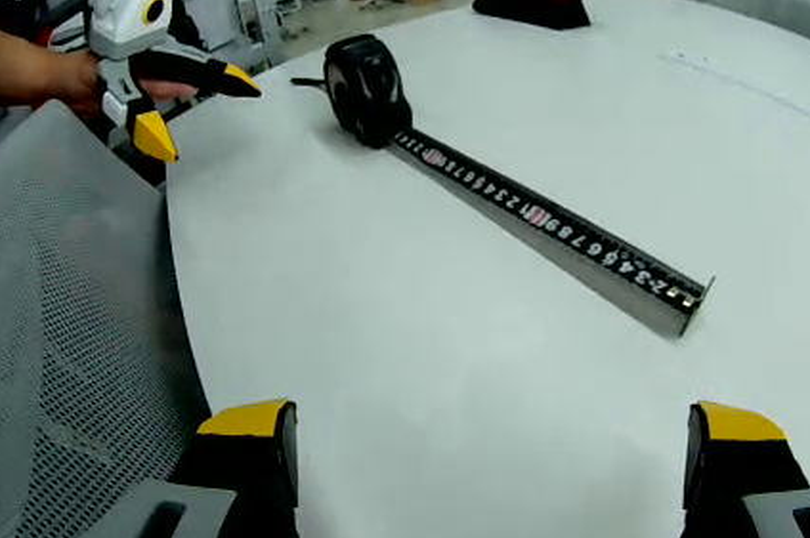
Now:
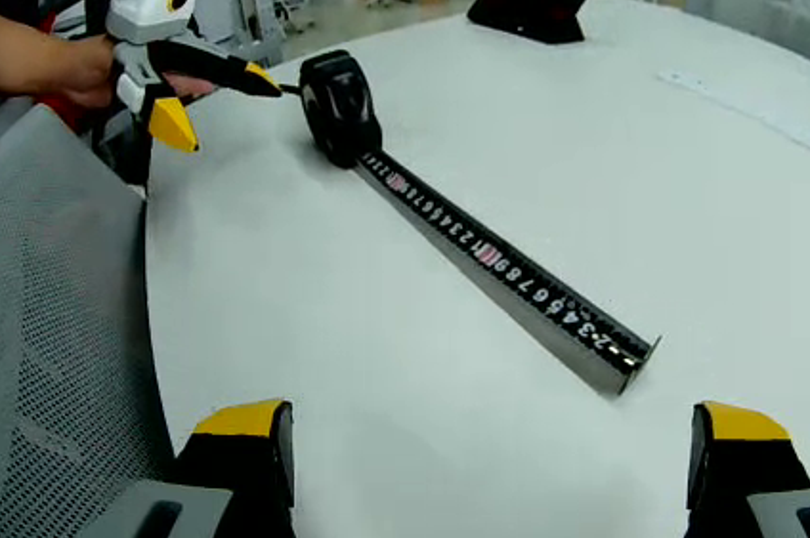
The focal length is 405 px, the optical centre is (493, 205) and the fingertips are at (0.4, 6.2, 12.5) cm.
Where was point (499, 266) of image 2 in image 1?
[550, 225]
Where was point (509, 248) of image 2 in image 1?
[557, 209]
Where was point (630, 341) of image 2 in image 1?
[685, 284]
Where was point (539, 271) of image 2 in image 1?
[590, 227]
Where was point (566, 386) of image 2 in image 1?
[621, 336]
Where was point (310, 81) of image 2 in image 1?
[338, 63]
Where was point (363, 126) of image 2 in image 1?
[394, 106]
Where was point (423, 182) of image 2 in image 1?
[461, 154]
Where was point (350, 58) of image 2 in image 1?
[376, 40]
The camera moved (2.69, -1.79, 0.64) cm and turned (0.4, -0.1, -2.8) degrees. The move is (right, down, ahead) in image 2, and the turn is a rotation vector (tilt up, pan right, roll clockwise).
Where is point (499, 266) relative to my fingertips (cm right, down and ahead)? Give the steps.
In image 1: (550, 225)
Lens distortion: small
Without the rotation = (550, 225) rotated by (-0.4, 0.1, 2.8) degrees = (550, 231)
Shift in x = 550 − 499 = 51 px
Pixels from centre = 550 − 493 = 57 px
Depth = (focal length × move right − pixels from centre × move ahead) ÷ shift = (405 × 2.69 − 57 × 0.64) ÷ 51 = (1089.45 − 36.48) ÷ 51 = 1052.97 ÷ 51 = 20.6 cm
Right of the camera = (x − centre x) × depth ÷ focal length = (499 − 493) × 20.6 ÷ 405 = 0.3 cm
Down from the camera = (y − centre y) × depth ÷ focal length = (266 − 205) × 20.6 ÷ 405 = 3.1 cm
From the fingertips = (right, down, depth) − fingertips = (0.3, 3.1, 20.6) − (0.4, 6.2, 12.5) = (-0.1, -3.1, 8.1) cm
Would the fingertips close on that exact spot? no
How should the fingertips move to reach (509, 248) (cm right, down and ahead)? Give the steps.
In image 1: (557, 209)
Lens distortion: small
Without the rotation = (557, 209) rotated by (-0.4, 0.1, 2.8) degrees = (557, 215)
Shift in x = 557 − 509 = 48 px
Pixels from centre = 557 − 493 = 64 px
Depth = (focal length × move right − pixels from centre × move ahead) ÷ shift = (405 × 2.69 − 64 × 0.64) ÷ 48 = (1089.45 − 40.96) ÷ 48 = 1048.49 ÷ 48 = 21.8 cm
Right of the camera = (x − centre x) × depth ÷ focal length = (509 − 493) × 21.8 ÷ 405 = 0.9 cm
Down from the camera = (y − centre y) × depth ÷ focal length = (248 − 205) × 21.8 ÷ 405 = 2.3 cm
From the fingertips = (right, down, depth) − fingertips = (0.9, 2.3, 21.8) − (0.4, 6.2, 12.5) = (0.5, -3.9, 9.3) cm
Would the fingertips close on that exact spot? no
